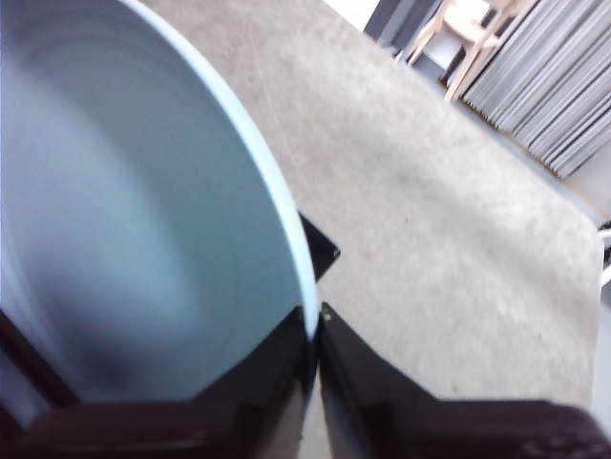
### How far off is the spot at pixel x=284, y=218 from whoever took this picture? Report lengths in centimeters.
11.6 centimeters

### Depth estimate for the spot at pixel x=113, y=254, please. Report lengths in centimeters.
16.4 centimeters

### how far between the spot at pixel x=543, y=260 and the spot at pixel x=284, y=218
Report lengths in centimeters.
54.2 centimeters

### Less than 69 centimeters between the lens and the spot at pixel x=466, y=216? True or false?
true

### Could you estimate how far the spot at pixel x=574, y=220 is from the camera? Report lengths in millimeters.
695 millimeters

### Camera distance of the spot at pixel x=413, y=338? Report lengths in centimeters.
37.3 centimeters

